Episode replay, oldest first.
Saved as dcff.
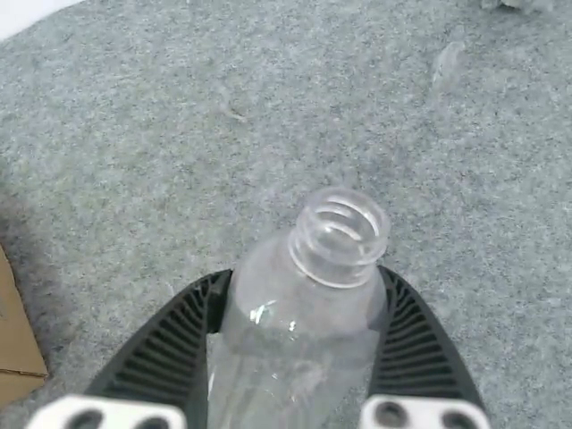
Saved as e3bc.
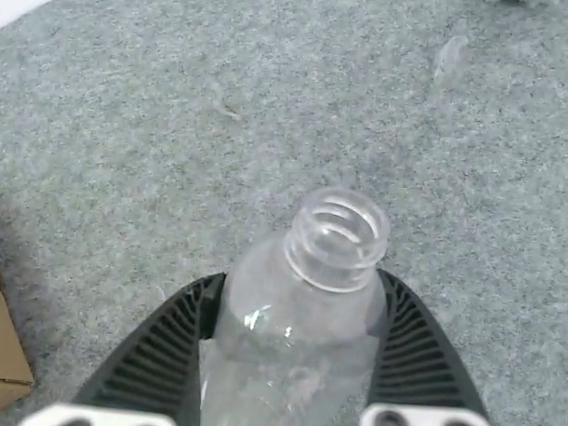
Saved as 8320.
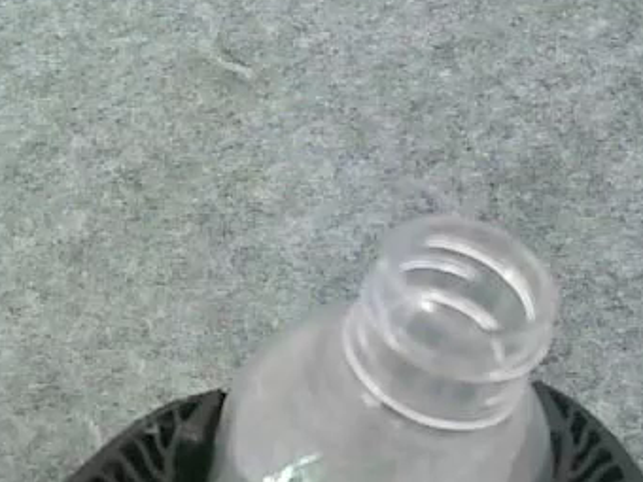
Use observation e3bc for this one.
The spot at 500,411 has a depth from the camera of 21.0 cm.
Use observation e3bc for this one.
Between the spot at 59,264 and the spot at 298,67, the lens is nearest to the spot at 59,264.
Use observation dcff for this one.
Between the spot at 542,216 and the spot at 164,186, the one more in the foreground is the spot at 542,216.
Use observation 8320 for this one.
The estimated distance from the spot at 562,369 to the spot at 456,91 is 10.8 cm.
